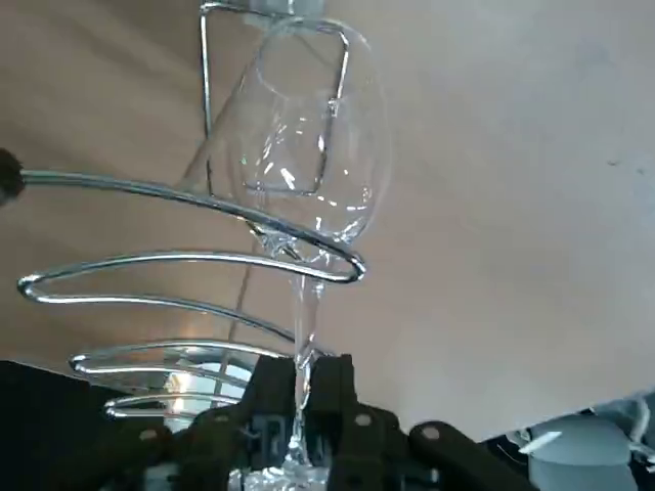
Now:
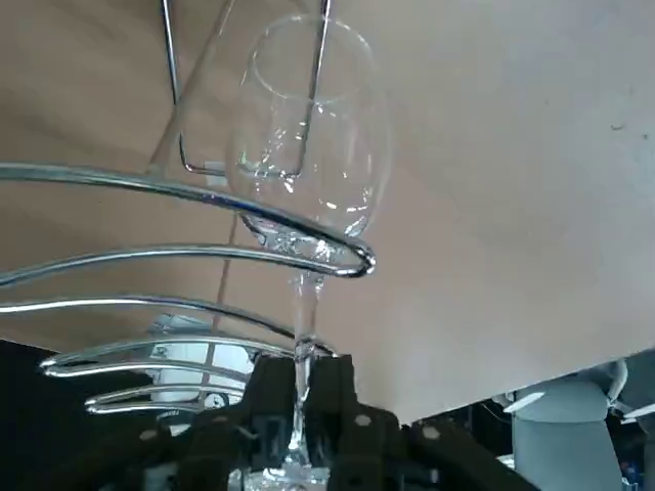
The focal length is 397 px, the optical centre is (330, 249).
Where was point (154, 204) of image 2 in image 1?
[179, 225]
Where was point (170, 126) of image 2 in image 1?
[200, 153]
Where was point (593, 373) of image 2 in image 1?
[611, 414]
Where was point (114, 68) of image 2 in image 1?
[154, 100]
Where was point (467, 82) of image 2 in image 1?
[473, 114]
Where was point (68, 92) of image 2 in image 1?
[111, 122]
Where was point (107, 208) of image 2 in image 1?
[136, 229]
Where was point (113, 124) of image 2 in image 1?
[148, 150]
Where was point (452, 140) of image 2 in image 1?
[461, 168]
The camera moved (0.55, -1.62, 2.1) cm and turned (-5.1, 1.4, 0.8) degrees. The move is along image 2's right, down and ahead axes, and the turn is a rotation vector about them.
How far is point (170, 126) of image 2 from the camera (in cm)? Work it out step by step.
Match in image 1: (200, 153)
Lens distortion: small
Without the rotation = (200, 153) rotated by (5.1, -1.4, -0.8) degrees = (184, 116)
Parallax in x = 184 - 170 = 14 px
Pixels from centre = 184 - 330 = -146 px
Depth = (focal length * move right - pixels from centre * move ahead) / parallax = (397 * 0.55 - (-146) * 2.1) / 14 = (218.35 - (-306.6)) / 14 = 524.95 / 14 = 37.5 cm
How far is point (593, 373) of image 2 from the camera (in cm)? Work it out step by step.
Match in image 1: (611, 414)
Lens distortion: small
Without the rotation = (611, 414) rotated by (5.1, -1.4, -0.8) degrees = (590, 368)
Parallax in y = 368 - 373 = -5 px, too small to triangulate
Depth by eye ≈ 163.5 cm
